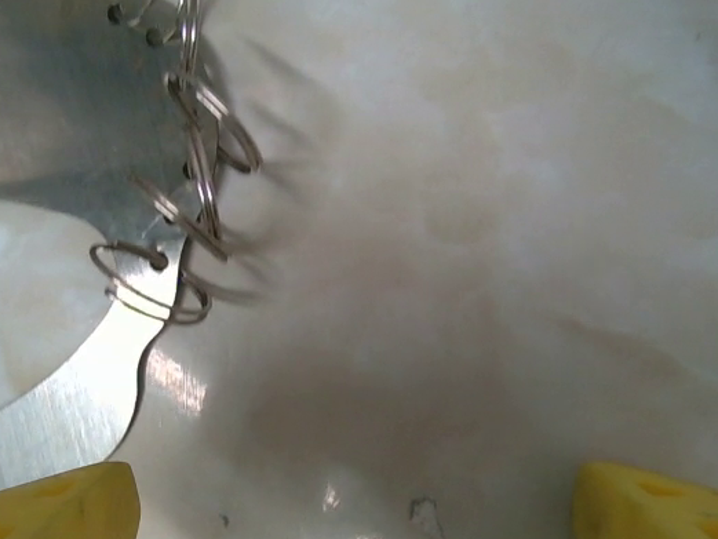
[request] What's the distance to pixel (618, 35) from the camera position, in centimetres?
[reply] 9.3 centimetres
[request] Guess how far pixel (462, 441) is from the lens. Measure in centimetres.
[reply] 9.9 centimetres
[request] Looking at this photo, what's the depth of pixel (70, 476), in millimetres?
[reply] 82 millimetres
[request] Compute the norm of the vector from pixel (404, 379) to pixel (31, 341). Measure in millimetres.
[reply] 81 millimetres
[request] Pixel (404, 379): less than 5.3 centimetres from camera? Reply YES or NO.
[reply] NO
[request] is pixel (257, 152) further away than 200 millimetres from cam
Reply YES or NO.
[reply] NO
